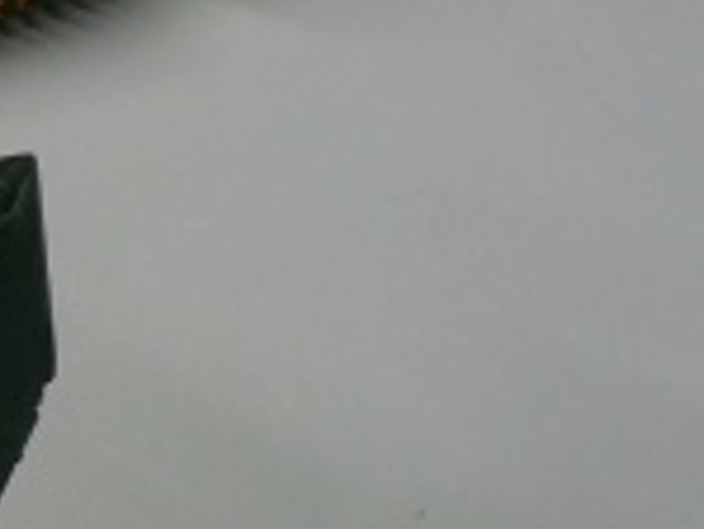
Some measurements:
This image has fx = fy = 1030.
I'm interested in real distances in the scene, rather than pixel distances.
A straight line from the spot at x=181, y=262 to the spot at x=271, y=285 would be 2.2 cm long.
A straight line from the spot at x=125, y=351 to the spot at x=300, y=158 would be 6.4 cm long.
A straight line from the spot at x=531, y=455 to the spot at x=134, y=257 would be 9.5 cm long.
Looking through the camera, the spot at x=125, y=351 is about 20.9 cm away.
Between the spot at x=597, y=356 and the spot at x=300, y=158, the more distant from the lens is the spot at x=300, y=158.
The distance between the lens and the spot at x=531, y=455 is 18.6 cm.
